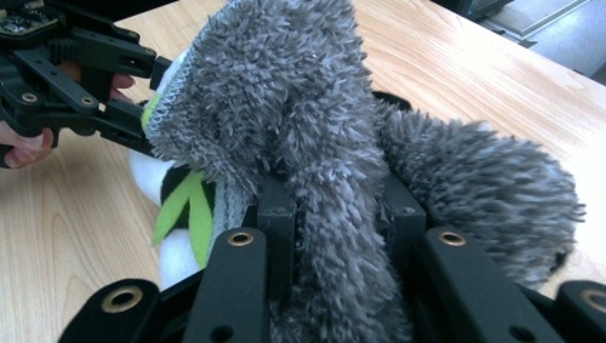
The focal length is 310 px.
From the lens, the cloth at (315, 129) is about 3.3 inches away.
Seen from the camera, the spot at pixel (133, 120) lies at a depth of 6.4 inches.
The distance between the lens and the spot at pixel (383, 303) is 2.7 inches.
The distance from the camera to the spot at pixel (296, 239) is 3.0 inches.
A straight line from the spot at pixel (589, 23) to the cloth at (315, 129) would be 81.0 inches long.
